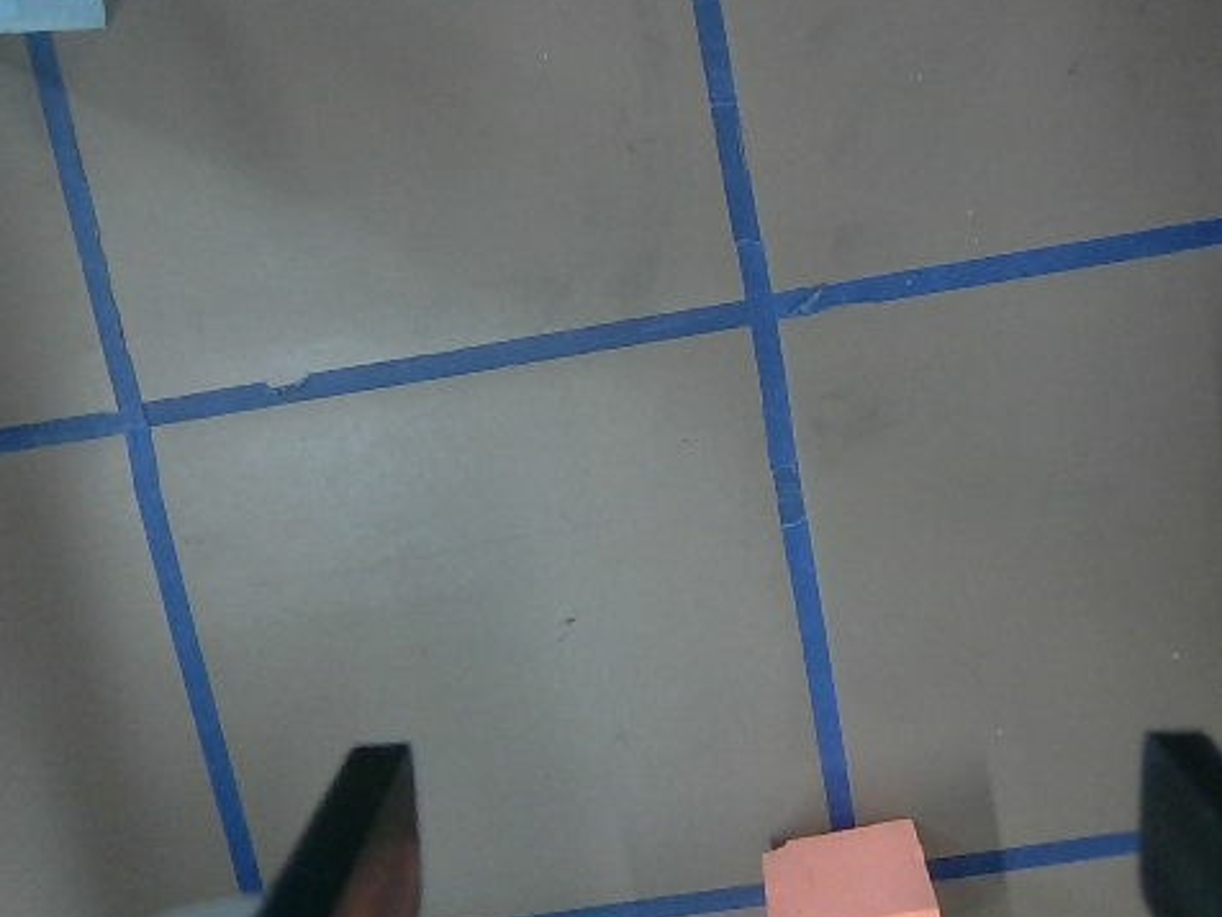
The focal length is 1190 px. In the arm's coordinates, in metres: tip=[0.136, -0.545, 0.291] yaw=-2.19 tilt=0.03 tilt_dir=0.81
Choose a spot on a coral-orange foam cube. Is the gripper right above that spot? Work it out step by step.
Coral-orange foam cube: at (851, 887)
Where the gripper would land: (742, 404)
Offset right in the image ≈ 0.037 m
Offset up in the image ≈ -0.175 m
Image right, in the arm's axes = (cos(yaw), sin(yaw)) = (cos(-2.19), sin(-2.19)) = (-0.580, -0.814)
Image up, in the arm's axes = (-sin(yaw), cos(yaw)) = (0.814, -0.580)
Move = offset right × image right + offset up × image up = 0.037 × (-0.580, -0.814) + (-0.175) × (0.814, -0.580) = (-0.164, 0.071) m
New position = tip + move = (0.136, -0.545) + (-0.164, 0.071) = (-0.028, -0.474) m
Length of the move = √((-0.164)² + 0.071²) = 0.179 m
Lined up (within 0.02 m)? 0.179 ≥ 0.02, so no
